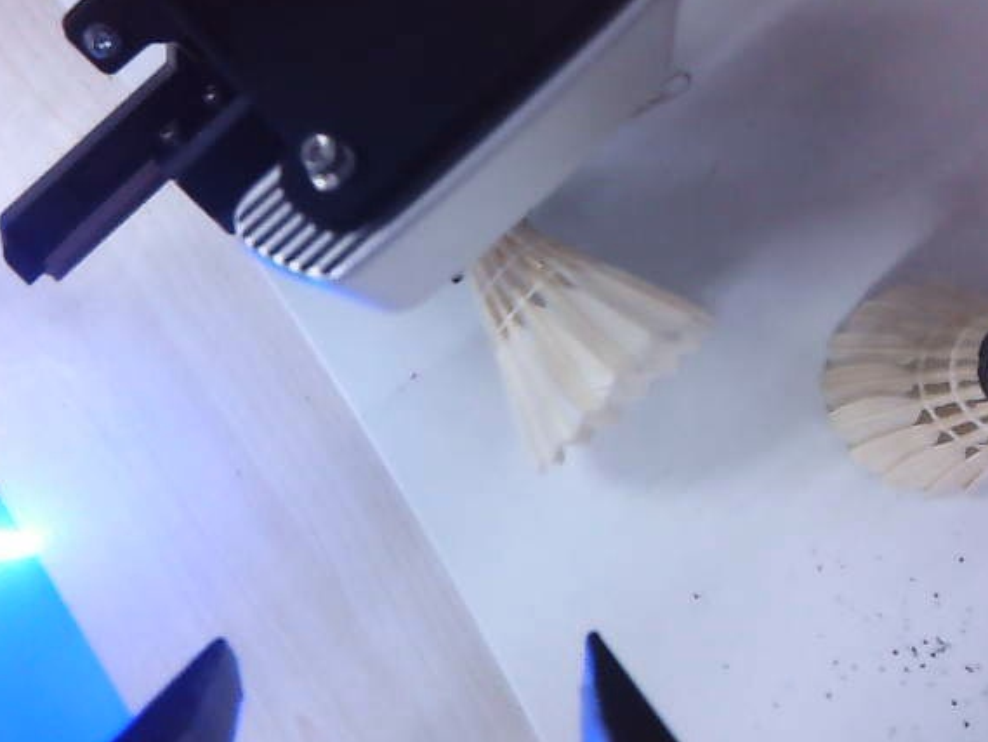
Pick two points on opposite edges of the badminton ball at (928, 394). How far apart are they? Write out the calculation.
Real span ≈ 5.9 cm
Endpoints: (928, 287), (928, 487)
Span in the image = 487 - 287 = 200 px
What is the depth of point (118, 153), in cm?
16.3
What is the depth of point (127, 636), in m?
0.319
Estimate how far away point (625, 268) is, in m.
0.260
